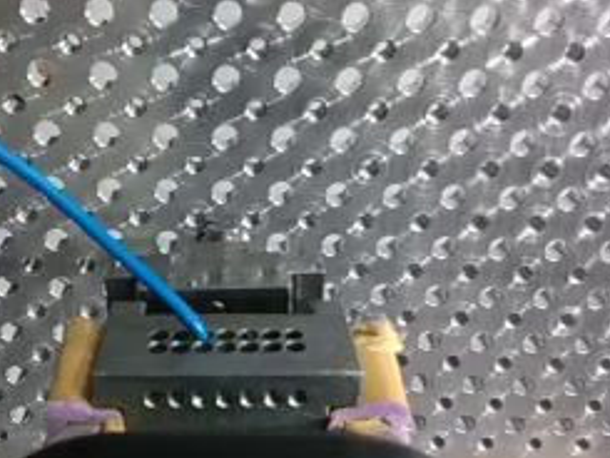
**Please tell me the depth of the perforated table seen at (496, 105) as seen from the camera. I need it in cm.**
26.4

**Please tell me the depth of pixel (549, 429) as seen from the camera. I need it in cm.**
32.6

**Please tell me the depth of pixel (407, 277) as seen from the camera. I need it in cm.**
29.0

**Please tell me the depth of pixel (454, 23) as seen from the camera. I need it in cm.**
25.1

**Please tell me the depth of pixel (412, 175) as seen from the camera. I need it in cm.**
27.1

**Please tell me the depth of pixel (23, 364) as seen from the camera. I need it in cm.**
28.7

